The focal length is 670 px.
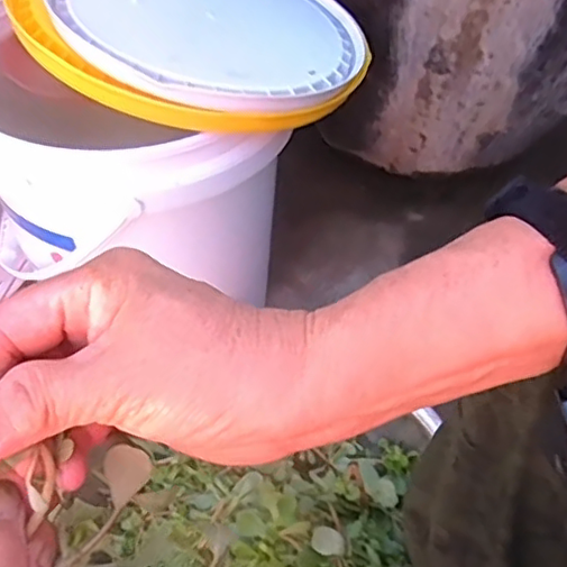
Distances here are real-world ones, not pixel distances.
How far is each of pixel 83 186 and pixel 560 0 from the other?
458 mm

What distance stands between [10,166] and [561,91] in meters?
0.603

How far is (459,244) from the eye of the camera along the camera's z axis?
0.778ft

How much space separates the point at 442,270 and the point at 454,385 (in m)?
0.043

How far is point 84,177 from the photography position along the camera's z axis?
509 mm

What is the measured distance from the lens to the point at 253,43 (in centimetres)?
54.6

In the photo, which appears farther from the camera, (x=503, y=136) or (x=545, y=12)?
(x=503, y=136)

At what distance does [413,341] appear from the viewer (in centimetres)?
22.6

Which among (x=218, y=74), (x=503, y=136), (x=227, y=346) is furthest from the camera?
(x=503, y=136)

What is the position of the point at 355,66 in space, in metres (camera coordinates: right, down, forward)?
(0.060, -0.182, 0.568)

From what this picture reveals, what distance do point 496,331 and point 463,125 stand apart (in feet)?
2.113

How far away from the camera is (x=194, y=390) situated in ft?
0.703

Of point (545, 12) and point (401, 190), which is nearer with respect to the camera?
point (545, 12)

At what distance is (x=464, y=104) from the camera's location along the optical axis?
2.546 ft

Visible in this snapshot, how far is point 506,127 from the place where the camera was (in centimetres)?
83.4

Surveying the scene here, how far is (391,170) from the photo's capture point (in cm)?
97.1

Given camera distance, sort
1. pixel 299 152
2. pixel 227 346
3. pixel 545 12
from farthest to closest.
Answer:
pixel 299 152 → pixel 545 12 → pixel 227 346

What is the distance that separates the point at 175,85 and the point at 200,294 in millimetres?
284

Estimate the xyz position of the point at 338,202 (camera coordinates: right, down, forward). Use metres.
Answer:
(0.078, -0.114, 0.952)

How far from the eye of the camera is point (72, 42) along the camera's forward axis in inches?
19.40

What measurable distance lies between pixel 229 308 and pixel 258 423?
1.62 inches

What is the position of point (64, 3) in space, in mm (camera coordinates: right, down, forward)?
(-166, -212, 522)

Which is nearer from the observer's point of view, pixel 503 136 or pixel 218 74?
pixel 218 74
